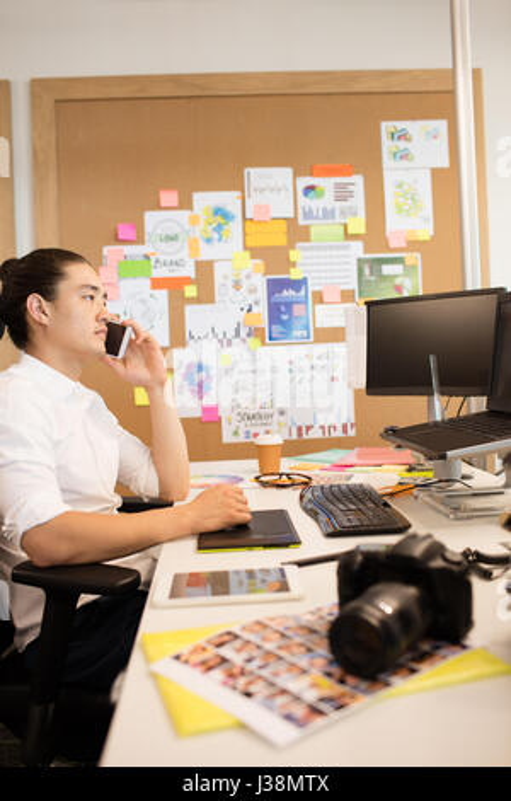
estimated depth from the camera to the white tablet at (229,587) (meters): 1.527
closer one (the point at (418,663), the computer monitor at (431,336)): point at (418,663)
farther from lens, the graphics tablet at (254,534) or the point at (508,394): point at (508,394)
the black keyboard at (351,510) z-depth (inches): 76.0
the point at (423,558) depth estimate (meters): 1.279
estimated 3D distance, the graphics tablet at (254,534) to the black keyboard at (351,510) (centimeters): 22.6
